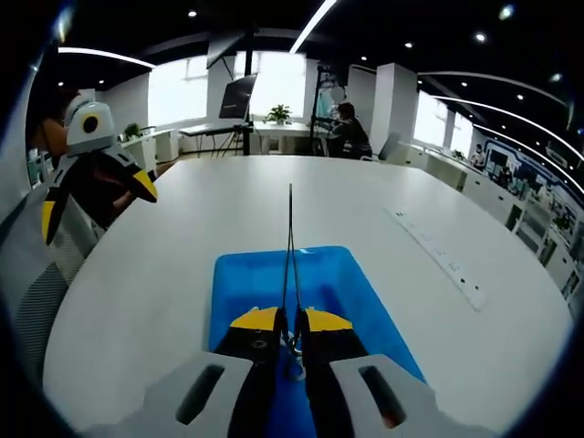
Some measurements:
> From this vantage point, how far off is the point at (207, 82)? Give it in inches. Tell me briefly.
The z-distance from the camera to the point at (207, 82) is 124.1 in.
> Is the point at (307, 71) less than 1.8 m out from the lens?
No
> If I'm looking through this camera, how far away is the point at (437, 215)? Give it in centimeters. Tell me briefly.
Relative to the camera, the point at (437, 215) sits at a depth of 38.3 cm.
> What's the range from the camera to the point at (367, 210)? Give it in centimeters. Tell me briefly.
In camera coordinates, the point at (367, 210) has a depth of 37.1 cm.
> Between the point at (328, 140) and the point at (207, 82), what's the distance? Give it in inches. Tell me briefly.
Measured in 3D, the distance from the point at (328, 140) to the point at (207, 82) is 131.7 in.
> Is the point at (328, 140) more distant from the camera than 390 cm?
No
